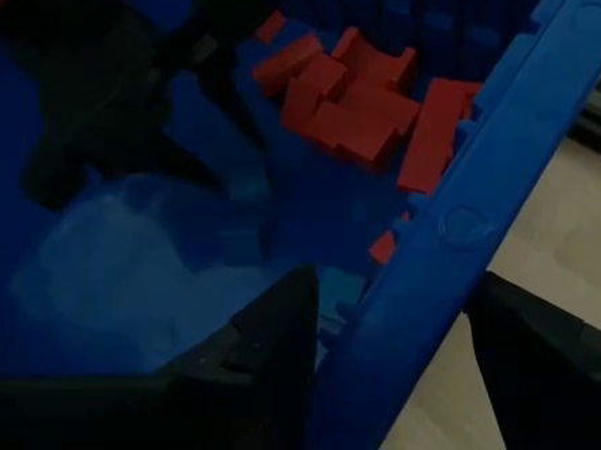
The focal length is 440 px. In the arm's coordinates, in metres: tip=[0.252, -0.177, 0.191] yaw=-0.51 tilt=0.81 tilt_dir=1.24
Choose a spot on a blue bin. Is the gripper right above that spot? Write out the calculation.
Blue bin: pixel (82, 291)
Where the gripper would land: (389, 282)
Gap right in the picture ≈ -0.248 m
Gap up in the picture ≈ 0.052 m, after correcting for the viewing angle (in raw pixels, the point is below the landing spot)
Picture right, in the arm's axes = (cos(yaw), sin(yaw)) = (cos(-0.51), sin(-0.51)) = (0.873, -0.488)
Picture up, in the arm's axes = (-sin(yaw), cos(yaw)) = (0.488, 0.873)
Move = gap right · picture right + gap up · picture up = -0.248 · (0.873, -0.488) + 0.052 · (0.488, 0.873) = (-0.191, 0.166) m
Goal = tip + move = (0.252, -0.177) + (-0.191, 0.166) = (0.061, -0.011) m
Length of the move = √((-0.191)² + 0.166²) = 0.253 m
Lined up (within 0.02 m)? 0.253 ≥ 0.02, so no
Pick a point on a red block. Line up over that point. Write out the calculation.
Red block: pixel (284, 64)
Where the gripper would land: (389, 282)
Gap right in the picture ≈ -0.090 m
Gap up in the picture ≈ 0.221 m
Picture right, in the arm's axes = (cos(yaw), sin(yaw)) = (cos(-0.51), sin(-0.51)) = (0.873, -0.488)
Picture up, in the arm's axes = (-sin(yaw), cos(yaw)) = (0.488, 0.873)
Move = gap right · picture right + gap up · picture up = -0.090 · (0.873, -0.488) + 0.221 · (0.488, 0.873) = (0.029, 0.237) m
Goal = tip + move = (0.252, -0.177) + (0.029, 0.237) = (0.281, 0.060) m
Length of the move = √(0.029² + 0.237²) = 0.239 m
Lined up already (within 0.02 m)? 0.239 ≥ 0.02, so no
